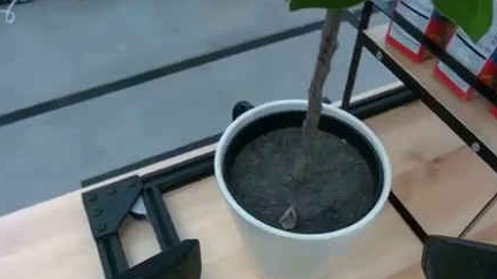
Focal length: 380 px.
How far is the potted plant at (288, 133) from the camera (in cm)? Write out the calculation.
Actual span ≈ 11.9 cm
Endpoints: (223, 135), (372, 131)
Span in pixels = √((372 - 223)² + (135 - 131)²) = 149 px
Depth = focal length · actual span / span in pixels = 380 · 11.9 / 149 = 30.3 cm
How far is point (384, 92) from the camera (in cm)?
51.4
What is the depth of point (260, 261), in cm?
32.2
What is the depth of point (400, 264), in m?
0.39
